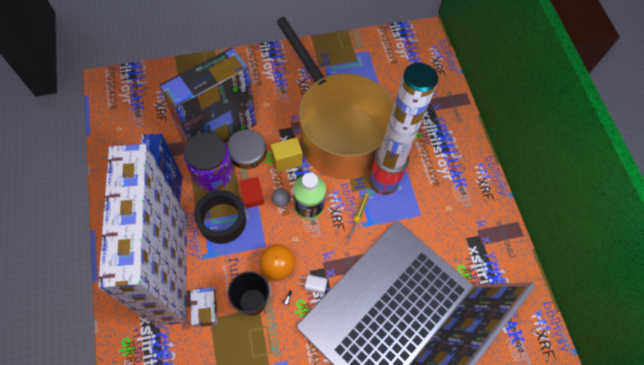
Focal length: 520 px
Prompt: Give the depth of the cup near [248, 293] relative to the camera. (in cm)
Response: I'd say 101.0 cm.

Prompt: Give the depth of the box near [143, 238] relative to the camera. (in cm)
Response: I'd say 73.1 cm.

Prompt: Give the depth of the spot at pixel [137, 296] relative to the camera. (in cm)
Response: I'd say 76.1 cm.

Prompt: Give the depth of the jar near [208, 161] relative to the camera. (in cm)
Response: I'd say 100.9 cm.

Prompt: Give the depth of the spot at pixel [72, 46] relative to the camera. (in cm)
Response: I'd say 215.1 cm.

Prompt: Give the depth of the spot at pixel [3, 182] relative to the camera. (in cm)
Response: I'd say 188.7 cm.

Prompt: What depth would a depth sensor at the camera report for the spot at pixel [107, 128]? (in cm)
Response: Approximately 115.4 cm.

